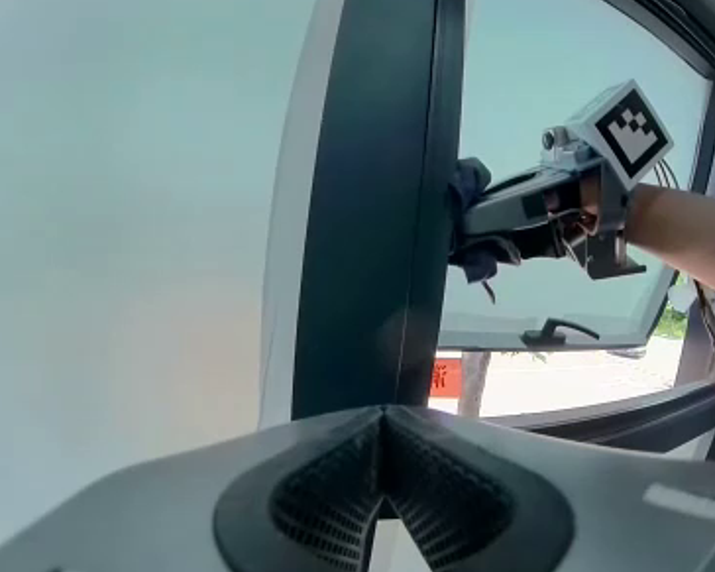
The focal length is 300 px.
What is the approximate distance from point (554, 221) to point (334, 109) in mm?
204

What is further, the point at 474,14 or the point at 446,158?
the point at 474,14

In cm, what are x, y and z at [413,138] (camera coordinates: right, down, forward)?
(3.9, -10.7, 19.7)

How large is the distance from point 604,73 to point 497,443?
73.0 centimetres

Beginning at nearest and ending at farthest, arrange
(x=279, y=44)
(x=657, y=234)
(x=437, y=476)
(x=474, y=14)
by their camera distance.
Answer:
(x=437, y=476), (x=657, y=234), (x=279, y=44), (x=474, y=14)

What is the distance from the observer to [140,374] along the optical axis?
387mm

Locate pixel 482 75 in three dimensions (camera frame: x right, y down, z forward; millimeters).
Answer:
(209, -364, 412)

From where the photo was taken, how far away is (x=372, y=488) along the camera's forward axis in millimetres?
101

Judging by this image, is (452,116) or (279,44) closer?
(452,116)

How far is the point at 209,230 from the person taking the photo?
0.354m

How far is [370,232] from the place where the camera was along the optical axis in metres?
0.200

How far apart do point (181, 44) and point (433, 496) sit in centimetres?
52.0

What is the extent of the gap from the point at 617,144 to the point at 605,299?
62.7 cm

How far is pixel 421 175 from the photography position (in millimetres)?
203

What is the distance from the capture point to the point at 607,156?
6.28 inches

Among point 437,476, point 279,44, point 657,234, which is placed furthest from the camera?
point 279,44

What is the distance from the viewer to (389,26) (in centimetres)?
18.5

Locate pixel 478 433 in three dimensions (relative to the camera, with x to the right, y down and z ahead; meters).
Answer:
(0.037, 0.047, 0.083)

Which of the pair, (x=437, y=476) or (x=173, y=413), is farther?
(x=173, y=413)

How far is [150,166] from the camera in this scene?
332 mm

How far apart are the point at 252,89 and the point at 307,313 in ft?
1.005

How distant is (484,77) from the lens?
413 millimetres

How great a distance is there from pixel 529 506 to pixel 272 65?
1.455ft
